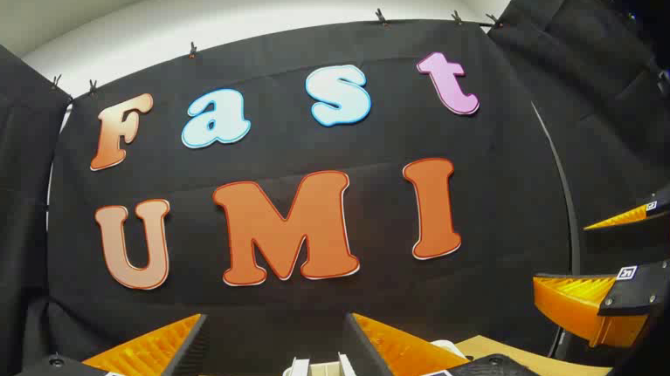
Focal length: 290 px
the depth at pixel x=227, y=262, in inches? 26.4 in
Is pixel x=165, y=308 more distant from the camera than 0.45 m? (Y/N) Y
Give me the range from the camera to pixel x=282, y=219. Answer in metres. 0.689 m
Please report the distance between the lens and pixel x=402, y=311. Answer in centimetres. 68.9 cm
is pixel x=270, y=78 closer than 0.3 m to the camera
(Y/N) N
